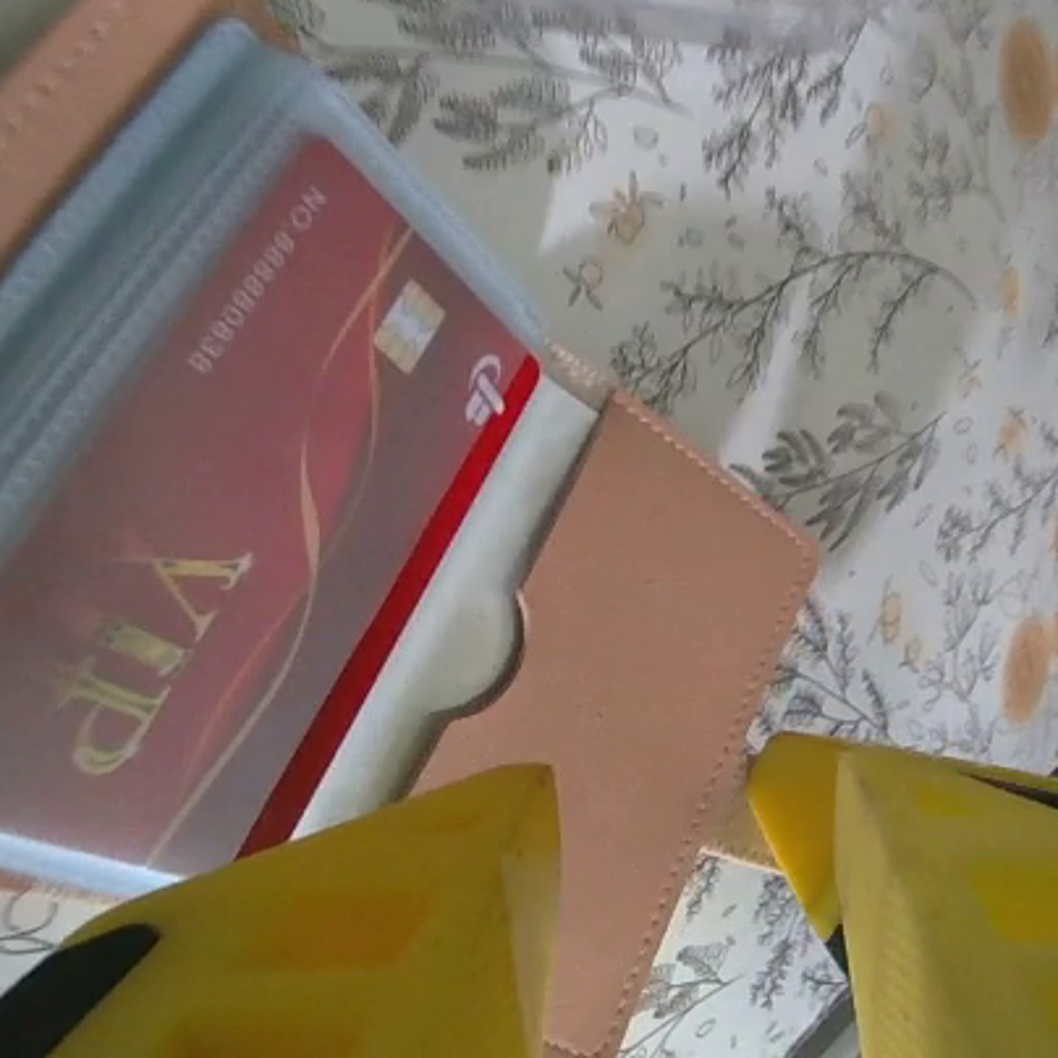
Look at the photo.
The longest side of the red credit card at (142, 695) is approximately 8.3cm.
